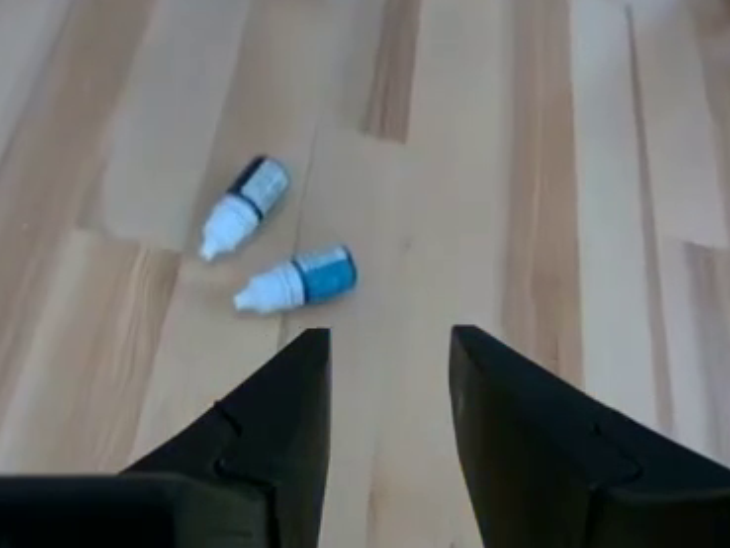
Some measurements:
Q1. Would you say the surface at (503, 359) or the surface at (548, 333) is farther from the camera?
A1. surface at (548, 333)

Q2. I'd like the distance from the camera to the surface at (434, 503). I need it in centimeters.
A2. 24

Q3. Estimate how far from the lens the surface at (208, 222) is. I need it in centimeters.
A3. 25

